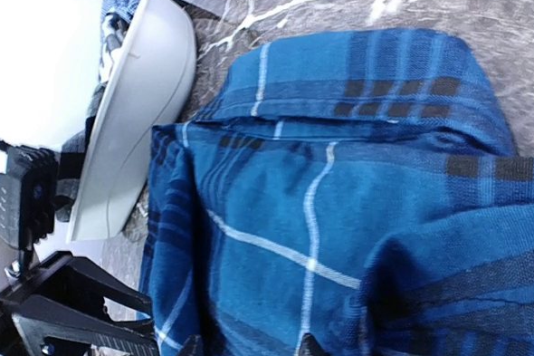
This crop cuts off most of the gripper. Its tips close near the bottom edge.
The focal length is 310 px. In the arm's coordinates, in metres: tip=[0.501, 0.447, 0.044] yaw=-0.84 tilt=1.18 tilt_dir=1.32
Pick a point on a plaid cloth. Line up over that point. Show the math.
Plaid cloth: pixel (349, 200)
Spot straight below the gripper: (281, 344)
Offset right in the image ≈ 0.041 m
Offset up in the image ≈ 0.040 m
Image right, in the arm's axes = (cos(yaw), sin(yaw)) = (cos(-0.84), sin(-0.84)) = (0.667, -0.745)
Image up, in the arm's axes = (-sin(yaw), cos(yaw)) = (0.745, 0.667)
Move = offset right * image right + offset up * image up = 0.041 * (0.667, -0.745) + 0.040 * (0.745, 0.667) = (0.057, -0.004) m
Goal = tip + move = (0.501, 0.447) + (0.057, -0.004) = (0.558, 0.443) m
Length of the move = sqrt(0.057^2 + (-0.004)^2) = 0.057 m
Lined up already (within 0.02 m)? 0.057 >= 0.02, so no
